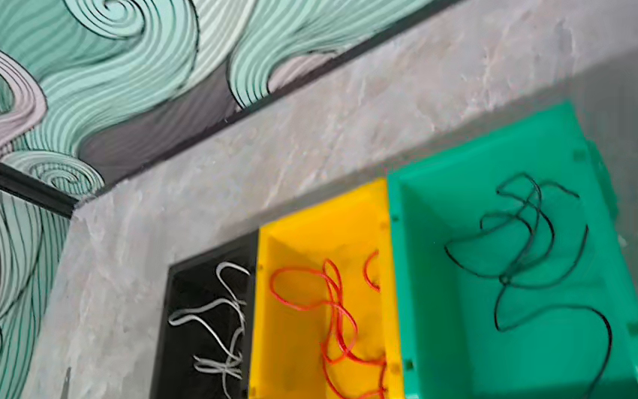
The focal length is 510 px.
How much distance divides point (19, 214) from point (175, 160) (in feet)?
1.18

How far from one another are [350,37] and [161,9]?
220mm

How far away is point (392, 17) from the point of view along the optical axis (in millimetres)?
565

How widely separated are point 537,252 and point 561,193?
4.1 centimetres

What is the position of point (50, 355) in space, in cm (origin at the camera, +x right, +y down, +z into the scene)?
(-39.7, 21.5, 72.8)

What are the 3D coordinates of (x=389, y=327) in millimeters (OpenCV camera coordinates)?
(42, 72, 309)

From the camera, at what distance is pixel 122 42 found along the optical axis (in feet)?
2.01

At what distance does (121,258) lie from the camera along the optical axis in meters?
0.70

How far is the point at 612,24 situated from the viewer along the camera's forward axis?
38.5 centimetres

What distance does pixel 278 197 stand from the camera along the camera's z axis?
545mm

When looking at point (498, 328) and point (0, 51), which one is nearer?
point (498, 328)

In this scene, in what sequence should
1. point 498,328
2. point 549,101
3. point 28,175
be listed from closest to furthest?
point 498,328 → point 549,101 → point 28,175

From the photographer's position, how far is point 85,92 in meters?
0.69

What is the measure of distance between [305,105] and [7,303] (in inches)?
24.02

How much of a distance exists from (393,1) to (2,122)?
0.60 metres

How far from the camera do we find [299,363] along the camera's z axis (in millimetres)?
396

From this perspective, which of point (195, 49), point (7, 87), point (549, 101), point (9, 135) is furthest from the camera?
point (9, 135)

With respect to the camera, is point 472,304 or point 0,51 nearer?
point 472,304

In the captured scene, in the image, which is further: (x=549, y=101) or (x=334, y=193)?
(x=334, y=193)

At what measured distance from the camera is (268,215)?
1.785 ft

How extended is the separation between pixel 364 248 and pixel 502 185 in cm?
12.0

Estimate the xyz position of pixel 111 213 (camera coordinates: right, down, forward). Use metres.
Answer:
(-0.327, 0.020, 0.781)

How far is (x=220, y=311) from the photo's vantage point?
50.8 cm
